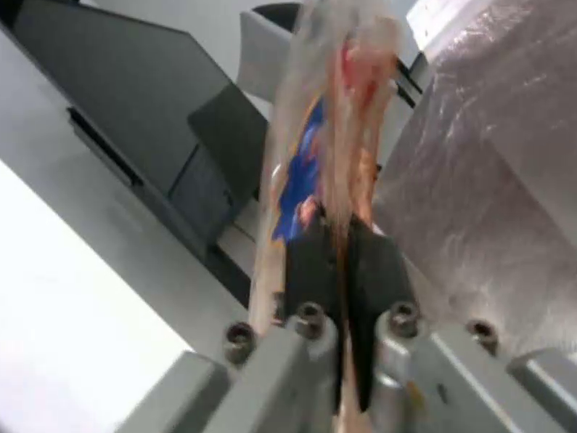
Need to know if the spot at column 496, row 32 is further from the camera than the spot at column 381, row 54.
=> yes
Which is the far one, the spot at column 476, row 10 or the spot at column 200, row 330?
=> The spot at column 200, row 330 is deeper.
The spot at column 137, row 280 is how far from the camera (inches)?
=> The spot at column 137, row 280 sits about 33.1 in away.
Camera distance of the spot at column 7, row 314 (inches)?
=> Its depth is about 34.5 in.
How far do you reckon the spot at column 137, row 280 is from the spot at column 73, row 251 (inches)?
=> Approximately 5.6 in.
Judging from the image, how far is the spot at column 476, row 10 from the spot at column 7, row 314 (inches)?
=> Approximately 42.0 in.
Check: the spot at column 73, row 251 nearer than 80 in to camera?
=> yes
